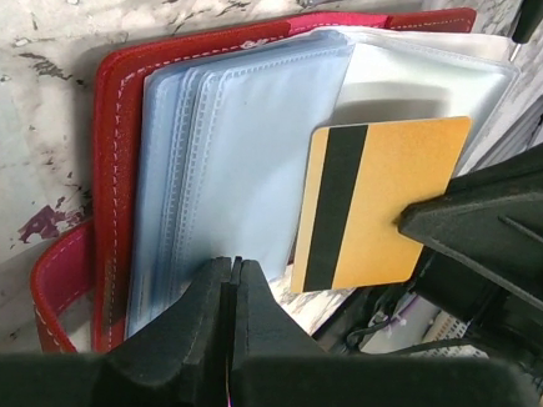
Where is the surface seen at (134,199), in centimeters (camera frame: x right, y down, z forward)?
(-3.2, -0.1, 11.1)

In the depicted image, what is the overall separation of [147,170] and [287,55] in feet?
0.14

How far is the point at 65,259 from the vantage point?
0.11m

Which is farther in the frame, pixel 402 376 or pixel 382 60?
pixel 382 60

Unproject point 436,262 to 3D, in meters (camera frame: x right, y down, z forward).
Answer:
(0.149, 0.054, 0.447)

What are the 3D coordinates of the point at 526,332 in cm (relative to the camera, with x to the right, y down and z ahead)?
(20.1, 10.2, 39.0)

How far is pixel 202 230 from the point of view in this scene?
5.19 inches

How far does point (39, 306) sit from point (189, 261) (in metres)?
0.04

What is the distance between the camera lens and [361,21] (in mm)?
150

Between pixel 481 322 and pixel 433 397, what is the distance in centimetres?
43.4

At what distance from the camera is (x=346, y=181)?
167 millimetres

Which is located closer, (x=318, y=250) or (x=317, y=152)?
(x=317, y=152)

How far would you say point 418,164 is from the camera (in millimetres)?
171

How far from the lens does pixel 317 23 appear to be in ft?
0.45

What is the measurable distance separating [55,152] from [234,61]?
42 mm

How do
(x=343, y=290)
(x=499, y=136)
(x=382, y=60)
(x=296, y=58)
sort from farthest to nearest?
(x=499, y=136)
(x=343, y=290)
(x=382, y=60)
(x=296, y=58)

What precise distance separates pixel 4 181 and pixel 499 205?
0.520 feet

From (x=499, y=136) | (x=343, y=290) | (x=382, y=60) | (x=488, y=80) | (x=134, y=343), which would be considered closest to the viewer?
(x=134, y=343)

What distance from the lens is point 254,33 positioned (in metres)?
0.12

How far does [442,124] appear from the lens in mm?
161

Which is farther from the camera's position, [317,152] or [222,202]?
[317,152]

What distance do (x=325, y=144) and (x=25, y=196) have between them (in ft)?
0.29

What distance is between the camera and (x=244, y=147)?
12.5 cm
